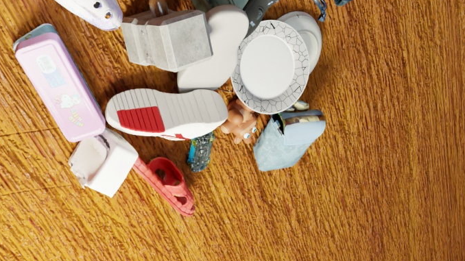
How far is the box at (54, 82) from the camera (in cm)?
104.0
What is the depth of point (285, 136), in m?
1.313
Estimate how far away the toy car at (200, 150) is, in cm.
129.6
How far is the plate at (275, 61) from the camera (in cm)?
127.2
